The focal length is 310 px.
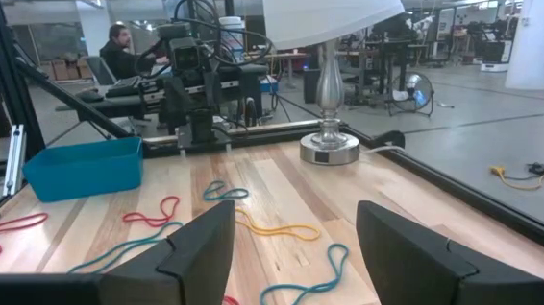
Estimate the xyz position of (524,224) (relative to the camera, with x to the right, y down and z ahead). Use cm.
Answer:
(32.0, 9.2, 39.5)

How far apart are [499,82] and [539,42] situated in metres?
0.892

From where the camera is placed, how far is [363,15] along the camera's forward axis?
486 millimetres

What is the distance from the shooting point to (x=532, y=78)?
4081 mm

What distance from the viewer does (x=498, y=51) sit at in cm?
447.9

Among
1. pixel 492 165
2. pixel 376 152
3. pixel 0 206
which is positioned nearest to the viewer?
pixel 0 206

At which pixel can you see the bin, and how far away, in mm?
(86, 166), 525 mm

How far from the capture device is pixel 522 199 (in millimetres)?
2136

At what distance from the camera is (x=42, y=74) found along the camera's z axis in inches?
24.19

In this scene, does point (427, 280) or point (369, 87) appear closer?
point (427, 280)

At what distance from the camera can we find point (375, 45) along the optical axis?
4.438m

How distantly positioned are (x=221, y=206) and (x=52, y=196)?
0.563m

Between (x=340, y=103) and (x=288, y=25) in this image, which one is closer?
(x=288, y=25)

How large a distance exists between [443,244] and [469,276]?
0.015 metres

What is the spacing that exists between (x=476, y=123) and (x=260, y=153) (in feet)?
12.919

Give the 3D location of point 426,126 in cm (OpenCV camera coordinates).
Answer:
(182.4, -31.3, 371.0)

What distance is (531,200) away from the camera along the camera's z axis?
2.117 metres

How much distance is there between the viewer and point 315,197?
0.510m
